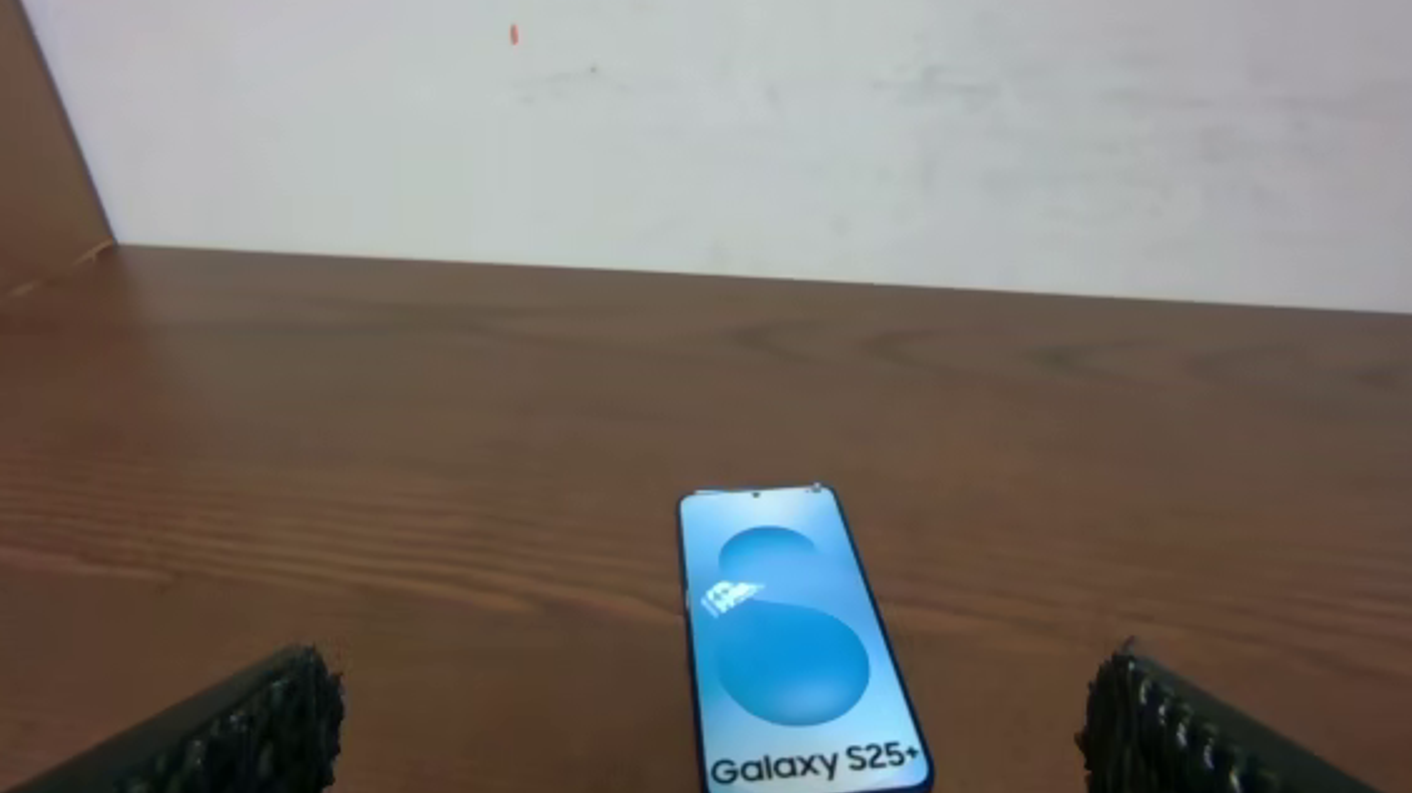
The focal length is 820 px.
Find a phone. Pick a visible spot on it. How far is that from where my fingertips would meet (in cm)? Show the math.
Where the fingertips would meet: at (711, 693), depth ≈ 9.5 cm
Phone: at (809, 741), depth ≈ 27.1 cm
Forward = object depth − fingertip depth = 27.1 − 9.5 = 17.6 cm
Right of the fingertips ≈ 3.1 cm
Down from the fingertips ≈ 7.8 cm
Distance = √(forward² + right² + down²) = √(17.6² + 3.1² + 7.8²) = 19.5 cm
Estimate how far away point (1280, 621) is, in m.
0.33
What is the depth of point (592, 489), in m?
0.40
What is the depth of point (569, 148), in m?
0.59
